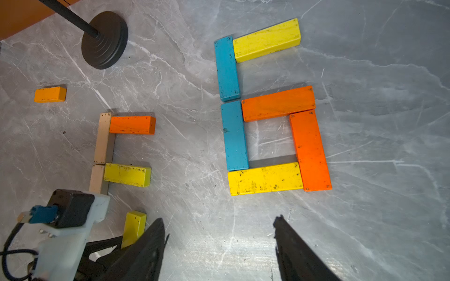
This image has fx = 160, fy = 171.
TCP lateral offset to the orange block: 157 millimetres to the left
